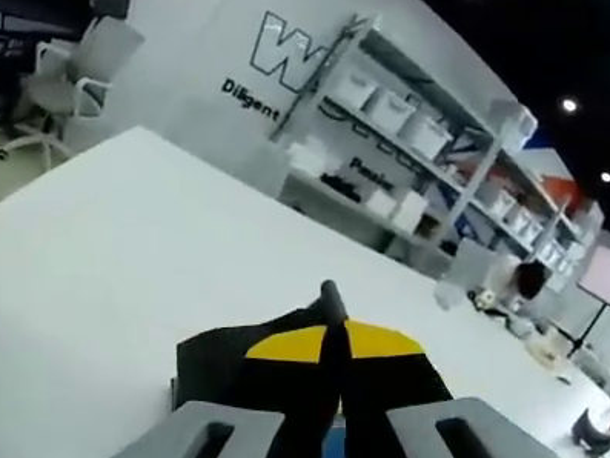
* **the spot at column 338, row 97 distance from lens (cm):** 198.2
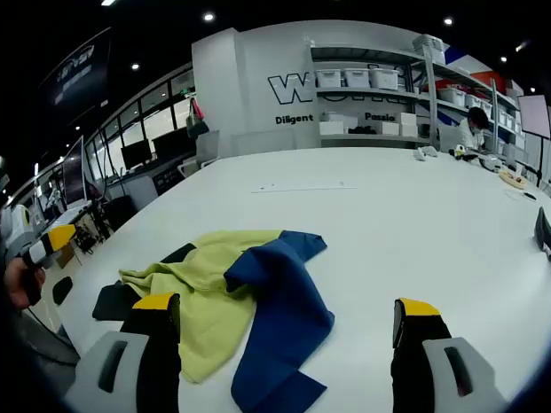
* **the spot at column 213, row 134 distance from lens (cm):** 210.6
